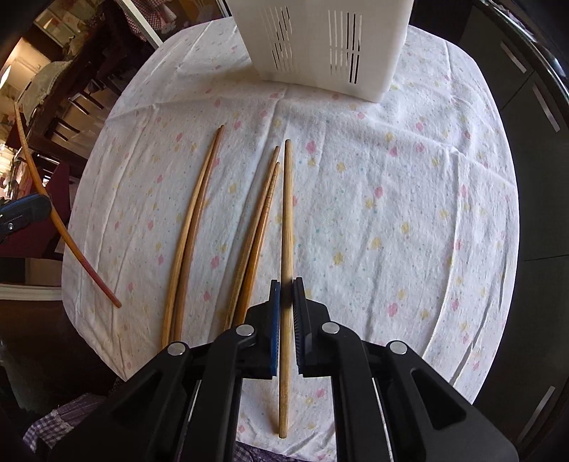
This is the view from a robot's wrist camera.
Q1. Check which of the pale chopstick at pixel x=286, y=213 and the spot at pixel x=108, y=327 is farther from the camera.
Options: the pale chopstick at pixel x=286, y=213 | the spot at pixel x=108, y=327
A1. the spot at pixel x=108, y=327

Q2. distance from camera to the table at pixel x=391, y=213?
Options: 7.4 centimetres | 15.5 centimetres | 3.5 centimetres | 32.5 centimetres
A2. 15.5 centimetres

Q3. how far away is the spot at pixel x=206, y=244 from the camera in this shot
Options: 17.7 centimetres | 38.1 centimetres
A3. 17.7 centimetres

